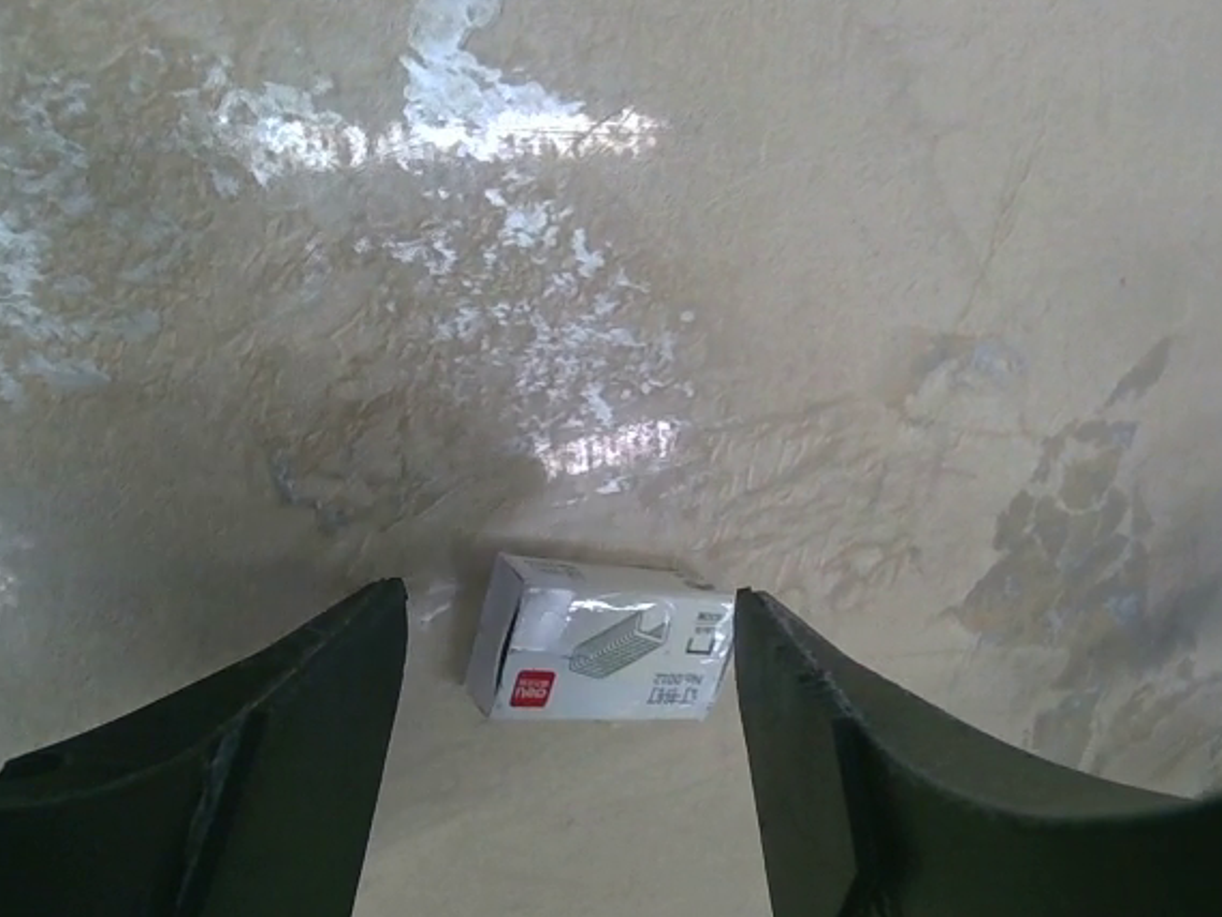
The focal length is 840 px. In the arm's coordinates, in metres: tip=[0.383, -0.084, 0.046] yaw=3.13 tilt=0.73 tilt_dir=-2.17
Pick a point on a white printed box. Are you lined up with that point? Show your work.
White printed box: at (580, 641)
Where the gripper would land if it went straight down: (520, 559)
Offset right in the image ~ 0.010 m
Offset up in the image ~ -0.017 m
Image right, in the arm's axes = (cos(yaw), sin(yaw)) = (cos(3.13), sin(3.13)) = (-1.000, 0.012)
Image up, in the arm's axes = (-sin(yaw), cos(yaw)) = (-0.012, -1.000)
Move = offset right * image right + offset up * image up = 0.010 * (-1.000, 0.012) + (-0.017) * (-0.012, -1.000) = (-0.010, 0.017) m
Target = tip + move = (0.383, -0.084) + (-0.010, 0.017) = (0.373, -0.067) m
Length of the move = sqrt((-0.010)**2 + 0.017**2) = 0.01972 m
Lined up (within 0.02 m)? 0.01972 < 0.02, so yes
